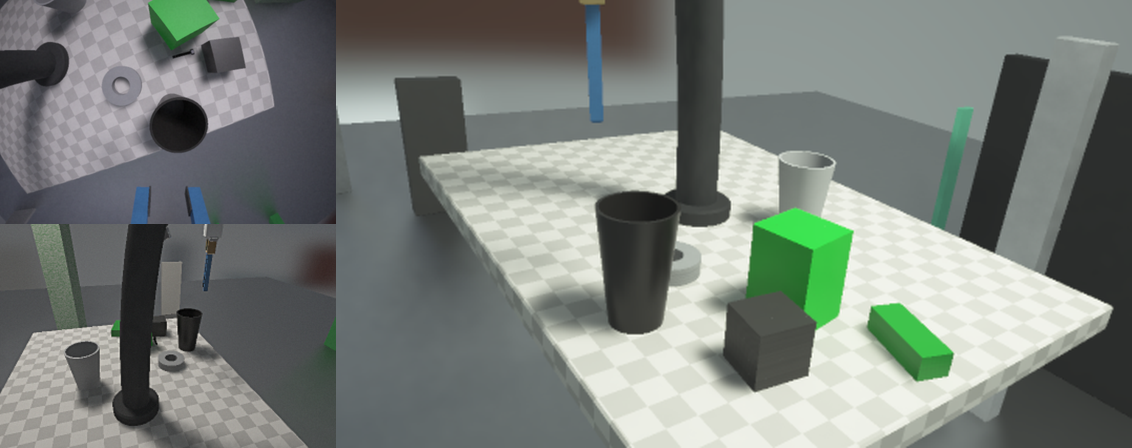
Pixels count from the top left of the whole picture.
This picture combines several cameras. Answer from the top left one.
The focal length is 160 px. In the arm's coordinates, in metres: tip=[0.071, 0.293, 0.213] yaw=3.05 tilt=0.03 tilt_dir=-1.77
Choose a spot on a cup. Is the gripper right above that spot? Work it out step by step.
Cup: at (178, 124)
Spot straight below the gripper: (162, 123)
Gap right in the image ≈ 0.025 m
Gap up in the image ≈ 0.009 m
Image right, in the arm's axes = (cos(yaw), sin(yaw)) = (cos(3.05), sin(3.05)) = (-0.996, 0.091)
Image up, in the arm's axes = (-sin(yaw), cos(yaw)) = (-0.091, -0.996)
Move = gap right * image right + gap up * image up = 0.025 * (-0.996, 0.091) + 0.009 * (-0.091, -0.996) = (-0.026, -0.007) m
Goal = tip + move = (0.071, 0.293) + (-0.026, -0.007) = (0.045, 0.286) m
Length of the move = sqrt((-0.026)^2 + (-0.007)^2) = 0.027 m
Lined up (within 0.02 m)? 0.027 >= 0.02, so no
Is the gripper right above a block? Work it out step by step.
Block: at (223, 55)
Spot straight below the gripper: (162, 123)
Gap right in the image ≈ 0.088 m
Gap up in the image ≈ 0.128 m
Image right, in the arm's axes = (cos(yaw), sin(yaw)) = (cos(3.05), sin(3.05)) = (-0.996, 0.091)
Image up, in the arm's axes = (-sin(yaw), cos(yaw)) = (-0.091, -0.996)
Move = gap right * image right + gap up * image up = 0.088 * (-0.996, 0.091) + 0.128 * (-0.091, -0.996) = (-0.099, -0.119) m
Goal = tip + move = (0.071, 0.293) + (-0.099, -0.119) = (-0.028, 0.174) m
Length of the move = sqrt((-0.099)^2 + (-0.119)^2) = 0.155 m
Lined up (within 0.02 m)? 0.155 >= 0.02, so no
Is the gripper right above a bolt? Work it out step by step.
Bolt: at (184, 54)
Spot straight below the gripper: (162, 123)
Gap right in the image ≈ 0.035 m
Gap up in the image ≈ 0.129 m
Image right, in the arm's axes = (cos(yaw), sin(yaw)) = (cos(3.05), sin(3.05)) = (-0.996, 0.091)
Image up, in the arm's axes = (-sin(yaw), cos(yaw)) = (-0.091, -0.996)
Move = gap right * image right + gap up * image up = 0.035 * (-0.996, 0.091) + 0.129 * (-0.091, -0.996) = (-0.047, -0.125) m
Goal = tip + move = (0.071, 0.293) + (-0.047, -0.125) = (0.024, 0.168) m
Length of the move = sqrt((-0.047)^2 + (-0.125)^2) = 0.134 m
Lined up (within 0.02 m)? 0.134 >= 0.02, so no
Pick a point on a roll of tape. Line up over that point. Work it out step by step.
Roll of tape: at (111, 87)
Spot straight below the gripper: (162, 123)
Gap right in the image ≈ -0.090 m
Gap up in the image ≈ 0.071 m
Image right, in the arm's axes = (cos(yaw), sin(yaw)) = (cos(3.05), sin(3.05)) = (-0.996, 0.091)
Image up, in the arm's axes = (-sin(yaw), cos(yaw)) = (-0.091, -0.996)
Move = gap right * image right + gap up * image up = -0.090 * (-0.996, 0.091) + 0.071 * (-0.091, -0.996) = (0.083, -0.079) m
Goal = tip + move = (0.071, 0.293) + (0.083, -0.079) = (0.154, 0.214) m
Length of the move = sqrt(0.083^2 + (-0.079)^2) = 0.115 m
Lined up before moving (within 0.02 m)? 0.115 >= 0.02, so no
